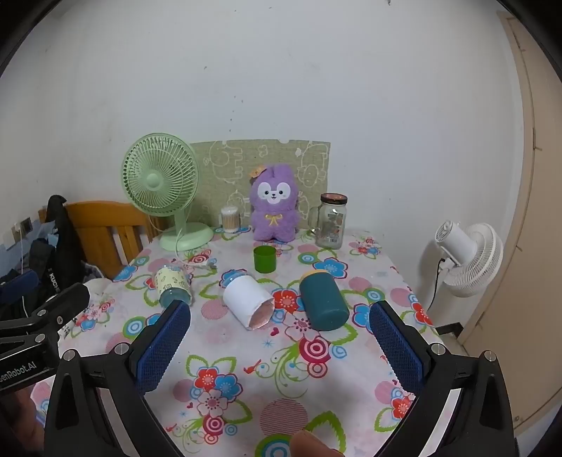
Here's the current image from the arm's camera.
* **point <273, 277> distance to camera (cm):** 47
* **point <430, 335> camera range (cm):** 29
* **measured depth of point <279, 172> (cm):** 61
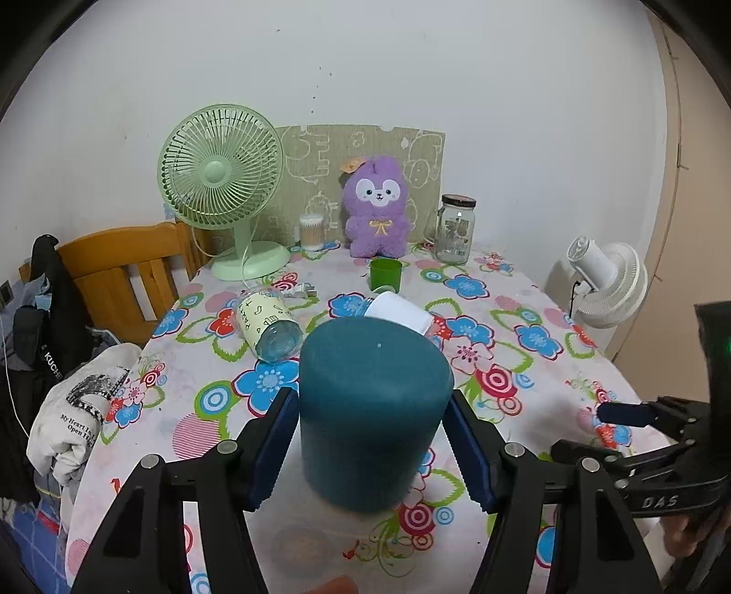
* **point <307, 494> distance to camera (cm):** 19
* **point <580, 478> camera range (cm):** 5
* **measured depth of point <470, 503> (cm):** 18
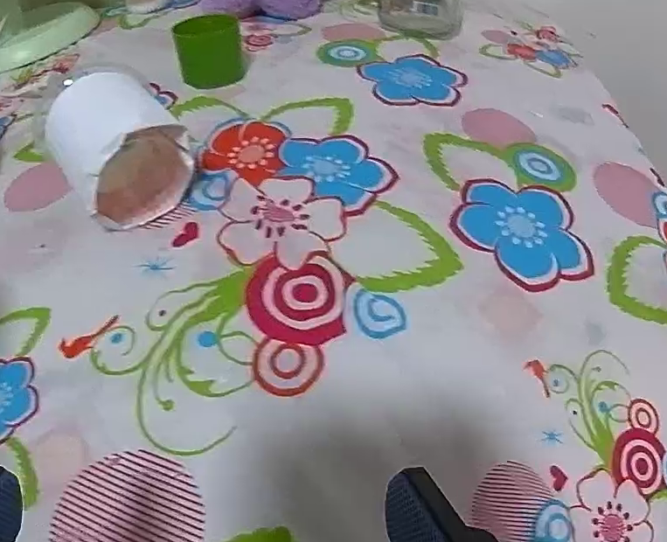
* **point <36, 116> distance to camera (cm):** 38
* **point <473, 426> camera range (cm):** 20
* **measured depth of point <480, 59> (cm):** 43
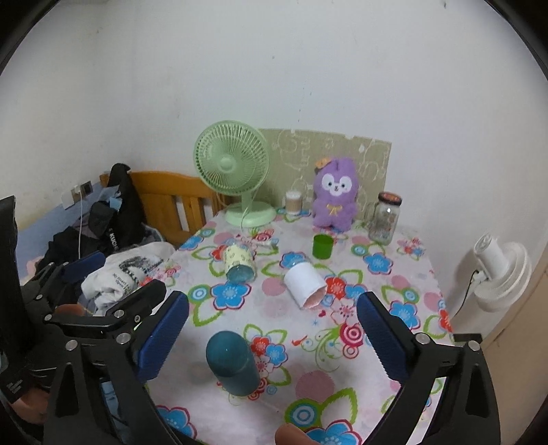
* **point <126, 291> distance to camera (cm):** 51
* **point <346, 279> camera range (cm):** 45
* **measured depth of point <271, 190> (cm):** 76
